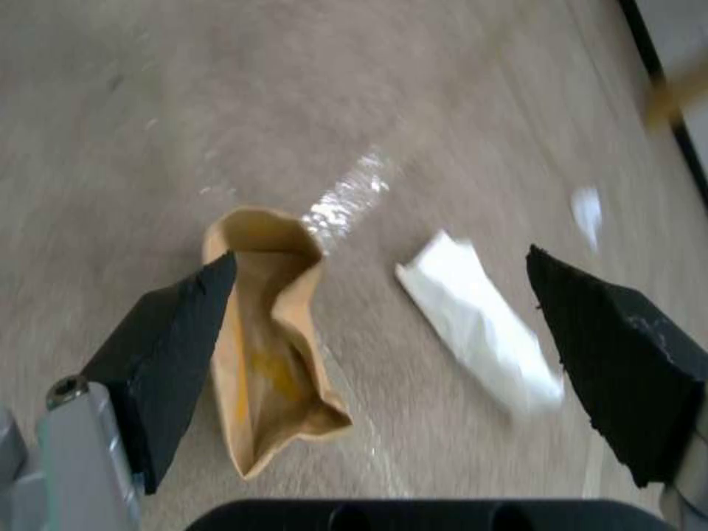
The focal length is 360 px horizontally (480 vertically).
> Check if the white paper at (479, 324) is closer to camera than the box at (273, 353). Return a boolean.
False
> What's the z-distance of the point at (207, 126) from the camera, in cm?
Estimated at 32.5cm.
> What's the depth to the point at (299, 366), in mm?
278mm, roughly.
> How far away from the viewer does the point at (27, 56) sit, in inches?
It's about 10.1in away.
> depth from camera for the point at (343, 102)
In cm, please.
Maybe 43.4cm.
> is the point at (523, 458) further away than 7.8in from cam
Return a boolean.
True
